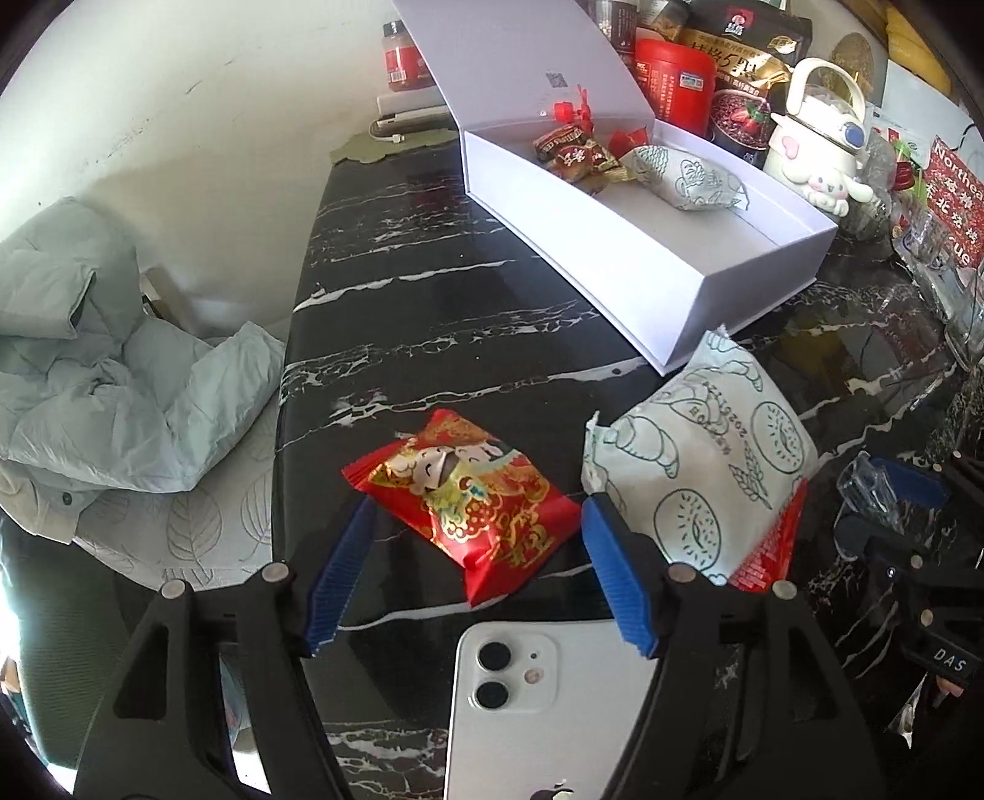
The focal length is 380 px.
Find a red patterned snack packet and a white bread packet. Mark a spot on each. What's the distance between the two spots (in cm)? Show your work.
Red patterned snack packet: at (474, 493), depth ≈ 11.5 cm
White bread packet: at (702, 468), depth ≈ 10.3 cm
Gap across the image ≈ 7.2 cm
Depth gap = 11.5 − 10.3 = 1.2 cm
Total distance = √(gap across the image² + depth gap²) = √(7.2² + 1.2²) = 7.3 cm
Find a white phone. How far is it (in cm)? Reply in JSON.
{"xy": [542, 708], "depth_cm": 8.9}
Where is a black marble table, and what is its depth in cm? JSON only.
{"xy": [431, 308], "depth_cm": 20.6}
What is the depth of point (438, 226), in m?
0.258
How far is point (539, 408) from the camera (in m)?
0.165
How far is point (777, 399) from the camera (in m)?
0.108
